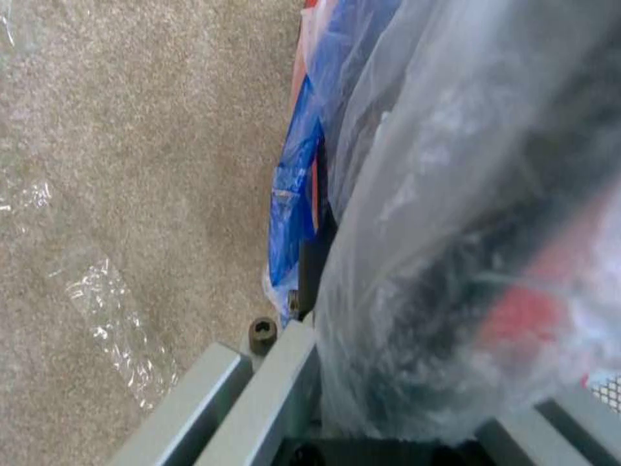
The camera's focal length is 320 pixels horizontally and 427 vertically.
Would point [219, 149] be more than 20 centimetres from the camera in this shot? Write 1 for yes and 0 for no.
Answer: 1
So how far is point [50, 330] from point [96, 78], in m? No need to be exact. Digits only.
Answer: 0.17
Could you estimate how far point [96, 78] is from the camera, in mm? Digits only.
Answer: 268
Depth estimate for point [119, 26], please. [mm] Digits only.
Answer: 271
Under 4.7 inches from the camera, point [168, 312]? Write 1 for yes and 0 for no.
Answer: 0
